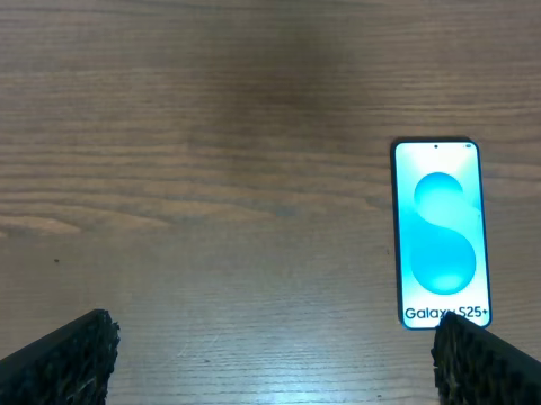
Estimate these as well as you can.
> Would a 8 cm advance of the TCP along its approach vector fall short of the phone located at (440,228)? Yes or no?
yes
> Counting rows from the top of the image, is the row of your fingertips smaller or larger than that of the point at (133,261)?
larger
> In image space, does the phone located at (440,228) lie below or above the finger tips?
above
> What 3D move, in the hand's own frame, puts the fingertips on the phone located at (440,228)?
right: 0.135 m, down: 0.081 m, forward: 0.193 m
